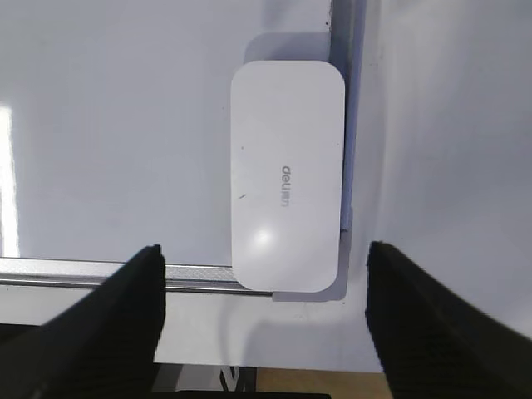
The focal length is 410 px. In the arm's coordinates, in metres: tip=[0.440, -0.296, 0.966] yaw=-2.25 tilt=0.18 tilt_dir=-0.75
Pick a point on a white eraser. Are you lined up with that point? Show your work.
White eraser: pixel (287, 174)
Where the gripper would land: (257, 184)
Gap right in the picture: about 0.016 m
Gap up in the picture: about 0.005 m
Picture right, in the arm's axes = (cos(yaw), sin(yaw)) = (cos(-2.25), sin(-2.25)) = (-0.628, -0.778)
Picture up, in the arm's axes = (-sin(yaw), cos(yaw)) = (0.778, -0.628)
Move = gap right * picture right + gap up * picture up = 0.016 * (-0.628, -0.778) + 0.005 * (0.778, -0.628) = (-0.006, -0.016) m
Goal = tip + move = (0.440, -0.296) + (-0.006, -0.016) = (0.434, -0.312) m
Distance to move = sqrt((-0.006)^2 + (-0.016)^2) = 0.017 m
Lined up (within 0.02 m)? 0.017 < 0.02, so yes
